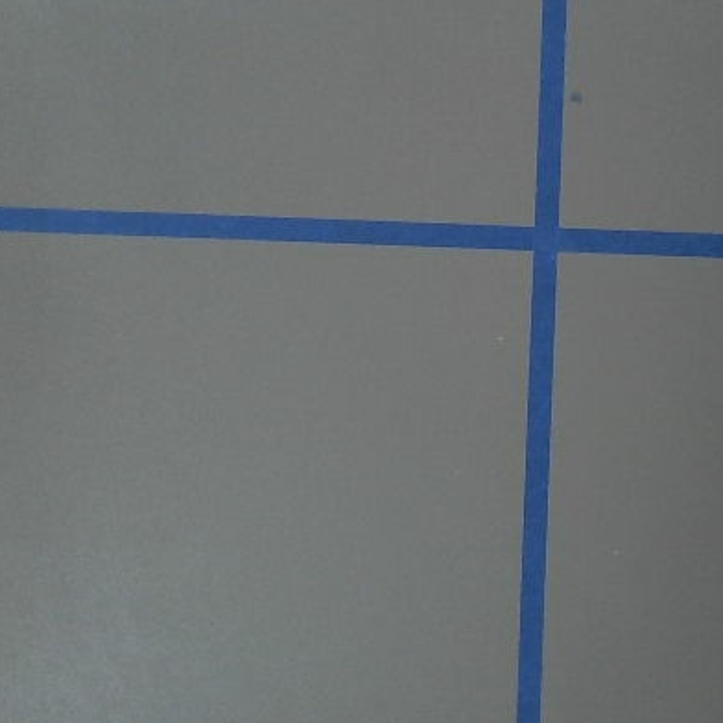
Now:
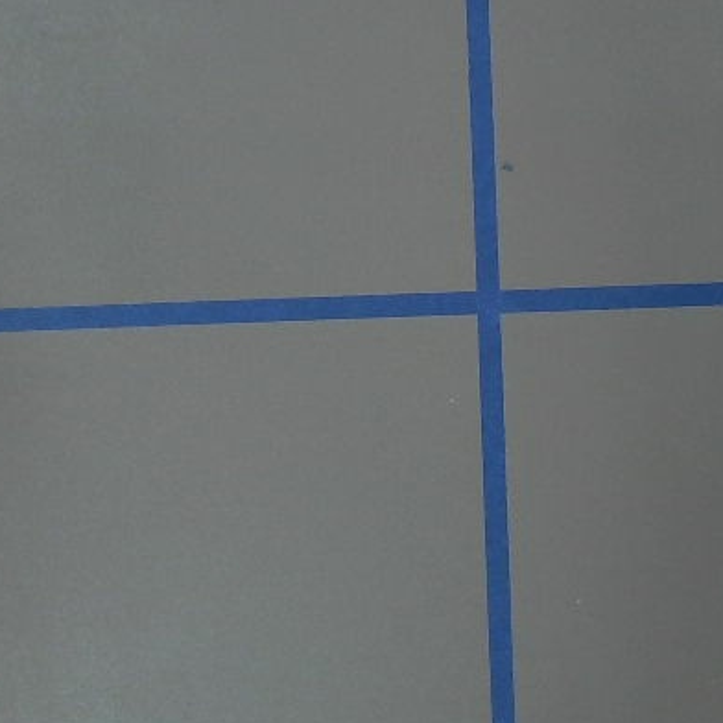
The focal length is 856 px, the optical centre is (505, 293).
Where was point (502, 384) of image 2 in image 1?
[554, 325]
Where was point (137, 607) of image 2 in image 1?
[165, 524]
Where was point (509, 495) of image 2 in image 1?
[553, 439]
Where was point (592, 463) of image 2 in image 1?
[641, 414]
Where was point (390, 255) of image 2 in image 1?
[446, 182]
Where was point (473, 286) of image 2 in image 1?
[531, 222]
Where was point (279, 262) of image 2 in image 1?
[330, 182]
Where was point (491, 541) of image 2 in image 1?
[530, 484]
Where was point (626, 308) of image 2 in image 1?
[689, 256]
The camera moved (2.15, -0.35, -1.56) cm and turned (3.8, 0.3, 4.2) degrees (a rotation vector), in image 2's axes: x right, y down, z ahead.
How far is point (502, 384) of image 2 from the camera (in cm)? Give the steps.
Match in image 1: (554, 325)
Lens distortion: small
With the camera's turn undone = (554, 325) rotated by (-3.8, -0.3, -4.2) degrees = (554, 378)
Parallax in x = 554 − 502 = 52 px
Pixels from centre = 554 − 505 = 49 px
Depth = (focal length × move right − pixels from centre × move ahead) ÷ parallax = (856 × 2.15 − 49 × (-1.56)) ÷ 52 = (1840.4 − (-76.44)) ÷ 52 = 1916.84 ÷ 52 = 36.9 cm
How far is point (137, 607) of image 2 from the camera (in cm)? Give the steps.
Match in image 1: (165, 524)
Lens distortion: small
With the camera's turn undone = (165, 524) rotated by (-3.8, -0.3, -4.2) degrees = (173, 612)
Parallax in x = 173 − 137 = 36 px
Pixels from centre = 173 − 505 = -332 px
Depth = (focal length × move right − pixels from centre × move ahead) ÷ parallax = (856 × 2.15 − (-332) × (-1.56)) ÷ 36 = (1840.4 − 517.92) ÷ 36 = 1322.48 ÷ 36 = 36.7 cm
